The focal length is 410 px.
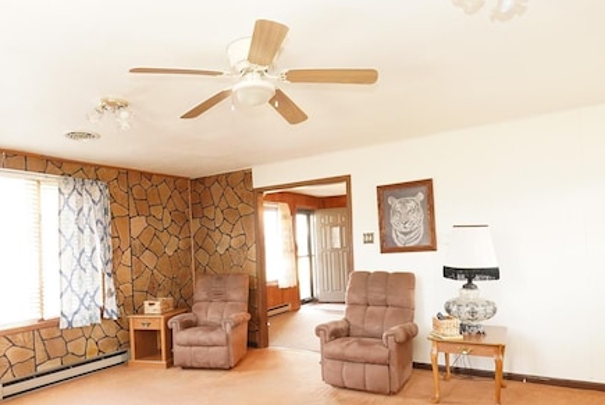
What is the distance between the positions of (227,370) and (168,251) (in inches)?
77.7

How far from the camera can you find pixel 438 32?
228 centimetres

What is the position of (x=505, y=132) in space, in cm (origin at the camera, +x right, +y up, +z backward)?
(186, 62, -408)

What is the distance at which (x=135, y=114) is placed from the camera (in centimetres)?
312

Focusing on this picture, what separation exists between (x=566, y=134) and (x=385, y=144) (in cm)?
159

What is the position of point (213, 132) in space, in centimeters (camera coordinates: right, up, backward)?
(-83, 63, -375)

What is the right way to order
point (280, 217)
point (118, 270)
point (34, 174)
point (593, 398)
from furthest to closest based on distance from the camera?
point (280, 217) → point (118, 270) → point (34, 174) → point (593, 398)

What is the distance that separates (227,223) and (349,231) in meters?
1.78

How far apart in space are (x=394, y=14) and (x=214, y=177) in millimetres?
4107

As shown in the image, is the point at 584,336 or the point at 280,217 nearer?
the point at 584,336

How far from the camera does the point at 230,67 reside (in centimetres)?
243

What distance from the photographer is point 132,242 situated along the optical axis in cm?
493

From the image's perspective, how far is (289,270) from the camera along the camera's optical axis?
811cm

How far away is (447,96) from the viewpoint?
326cm

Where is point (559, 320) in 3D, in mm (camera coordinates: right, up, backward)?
(2257, -1063, -3771)

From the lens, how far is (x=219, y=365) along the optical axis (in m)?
4.22

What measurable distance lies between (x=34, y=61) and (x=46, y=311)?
2939 mm

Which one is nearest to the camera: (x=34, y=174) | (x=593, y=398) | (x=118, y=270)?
(x=593, y=398)

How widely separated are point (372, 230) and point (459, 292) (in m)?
1.17

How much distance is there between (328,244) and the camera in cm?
898

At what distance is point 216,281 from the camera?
5013mm

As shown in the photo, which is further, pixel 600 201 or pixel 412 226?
pixel 412 226
